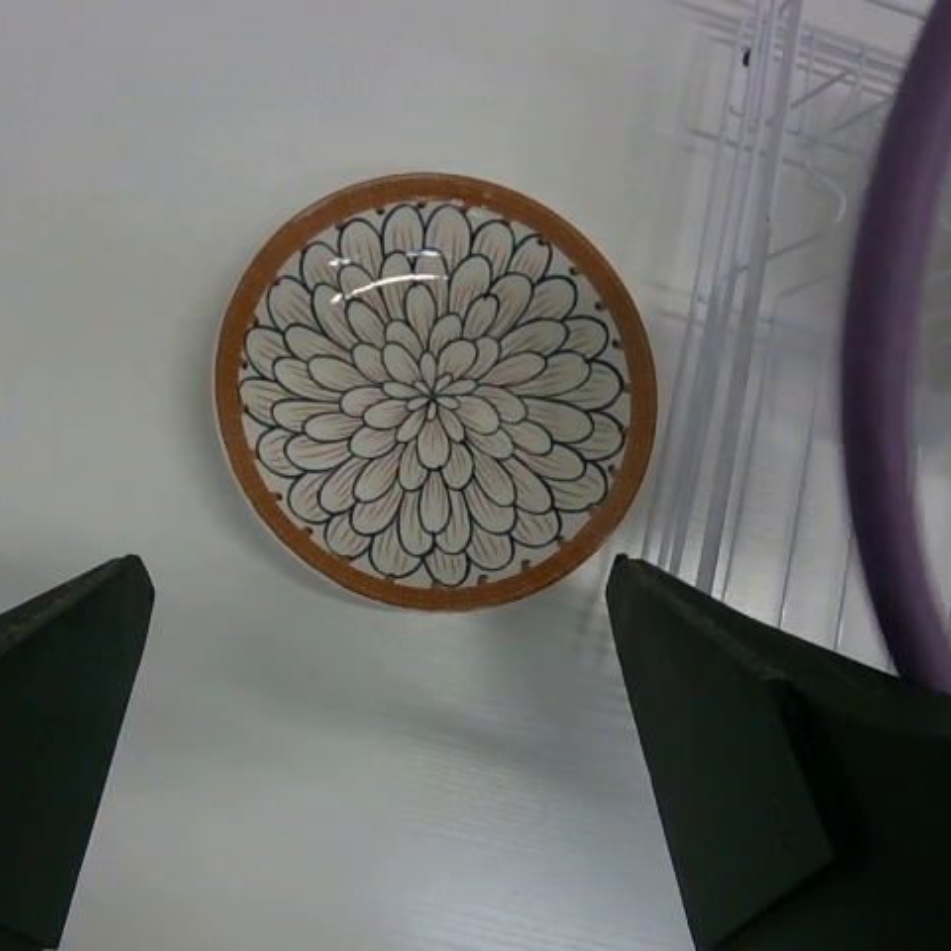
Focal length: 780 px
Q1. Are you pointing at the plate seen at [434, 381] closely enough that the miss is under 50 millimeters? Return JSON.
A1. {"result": false}

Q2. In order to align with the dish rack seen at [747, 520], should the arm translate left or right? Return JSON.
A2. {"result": "right"}

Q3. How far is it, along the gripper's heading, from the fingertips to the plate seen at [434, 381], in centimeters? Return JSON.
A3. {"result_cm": 19.9}

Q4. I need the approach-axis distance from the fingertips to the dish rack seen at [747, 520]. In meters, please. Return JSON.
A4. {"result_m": 0.157}

